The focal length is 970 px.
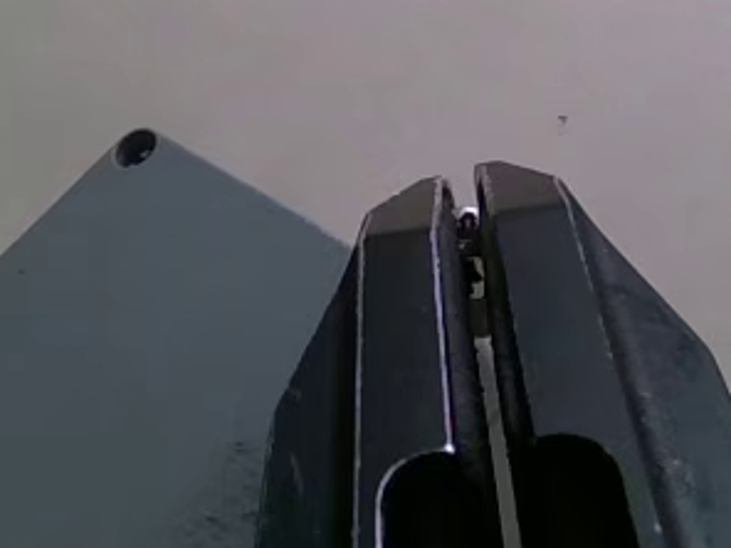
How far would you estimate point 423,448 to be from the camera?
64 mm

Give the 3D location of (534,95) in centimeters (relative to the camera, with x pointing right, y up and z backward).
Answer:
(3.7, 3.9, -20.8)

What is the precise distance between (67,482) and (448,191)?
6.0 centimetres

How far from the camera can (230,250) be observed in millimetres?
137

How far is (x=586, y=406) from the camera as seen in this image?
6.6 centimetres

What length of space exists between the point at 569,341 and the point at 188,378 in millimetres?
71

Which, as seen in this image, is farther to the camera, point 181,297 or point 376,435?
point 181,297

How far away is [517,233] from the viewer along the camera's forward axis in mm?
81

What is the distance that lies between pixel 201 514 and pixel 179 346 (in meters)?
0.023

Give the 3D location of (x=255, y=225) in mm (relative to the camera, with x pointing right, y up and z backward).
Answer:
(-16, 7, -140)

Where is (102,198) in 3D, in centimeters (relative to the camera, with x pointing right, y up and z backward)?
(-4.0, 1.2, -14.8)

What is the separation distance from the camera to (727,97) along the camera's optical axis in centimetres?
19.6

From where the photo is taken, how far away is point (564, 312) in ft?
0.236

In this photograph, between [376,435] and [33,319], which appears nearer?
[376,435]

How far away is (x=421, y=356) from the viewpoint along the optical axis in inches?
2.81

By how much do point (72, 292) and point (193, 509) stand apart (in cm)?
3.8

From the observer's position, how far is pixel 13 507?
0.413 feet

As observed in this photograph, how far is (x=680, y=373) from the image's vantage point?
0.222ft
